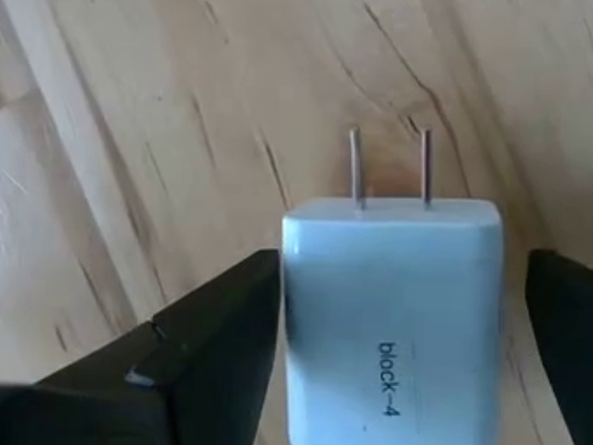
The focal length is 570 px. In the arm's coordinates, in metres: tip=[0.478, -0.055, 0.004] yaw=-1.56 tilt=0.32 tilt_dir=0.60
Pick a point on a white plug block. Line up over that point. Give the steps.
White plug block: pixel (393, 332)
Where the gripper would land: (417, 280)
Offset right in the picture ~ -0.003 m
Offset up in the picture ~ -0.005 m
Picture right, in the arm's axes = (cos(yaw), sin(yaw)) = (cos(-1.56), sin(-1.56)) = (0.011, -1.000)
Picture up, in the arm's axes = (-sin(yaw), cos(yaw)) = (1.000, 0.011)
Move = offset right * picture right + offset up * picture up = -0.003 * (0.011, -1.000) + (-0.005) * (1.000, 0.011) = (-0.005, 0.003) m
Target = tip + move = (0.478, -0.055) + (-0.005, 0.003) = (0.473, -0.052) m
Distance to move = sqrt((-0.005)**2 + 0.003**2) = 0.006 m
Lined up before moving (within 0.02 m)? 0.006 < 0.02, so yes
